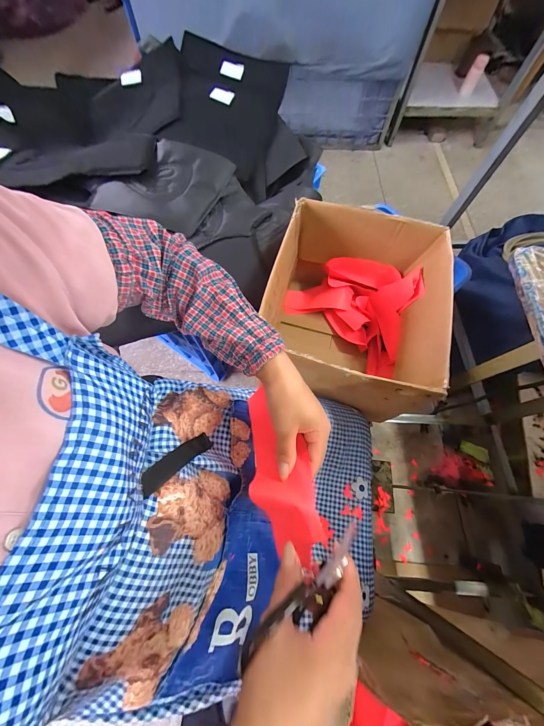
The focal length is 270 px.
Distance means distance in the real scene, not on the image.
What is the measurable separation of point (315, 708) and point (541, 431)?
1.023 meters

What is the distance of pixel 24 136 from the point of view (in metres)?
0.844

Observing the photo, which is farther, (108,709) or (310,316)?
(310,316)

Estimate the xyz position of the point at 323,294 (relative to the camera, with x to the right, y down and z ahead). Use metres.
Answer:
(0.148, -0.197, 0.774)

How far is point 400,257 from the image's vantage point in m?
0.700

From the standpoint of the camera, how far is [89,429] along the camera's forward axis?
0.649ft

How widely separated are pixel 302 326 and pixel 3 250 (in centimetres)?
67.2

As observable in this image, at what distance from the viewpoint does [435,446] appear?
96.1 centimetres

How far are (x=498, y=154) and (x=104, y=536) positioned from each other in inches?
49.27

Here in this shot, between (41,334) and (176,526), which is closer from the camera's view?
(41,334)

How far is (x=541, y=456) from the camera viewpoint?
2.618 ft

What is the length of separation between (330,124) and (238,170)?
1.149 meters

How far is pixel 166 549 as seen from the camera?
27.8cm

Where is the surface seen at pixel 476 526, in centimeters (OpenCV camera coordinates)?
(63.2, 50.6, 83.8)

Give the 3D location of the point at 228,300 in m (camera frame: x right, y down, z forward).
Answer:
(-0.052, -0.075, 0.325)

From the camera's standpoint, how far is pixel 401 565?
839mm

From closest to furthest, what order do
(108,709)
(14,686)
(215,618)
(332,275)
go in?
(14,686)
(108,709)
(215,618)
(332,275)

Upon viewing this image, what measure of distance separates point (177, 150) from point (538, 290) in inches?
37.36

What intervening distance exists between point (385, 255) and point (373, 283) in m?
0.077

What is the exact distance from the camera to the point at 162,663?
0.290 m

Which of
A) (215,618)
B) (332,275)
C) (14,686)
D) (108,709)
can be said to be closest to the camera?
(14,686)

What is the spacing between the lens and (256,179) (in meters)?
0.807

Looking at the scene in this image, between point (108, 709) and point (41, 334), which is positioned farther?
point (108, 709)
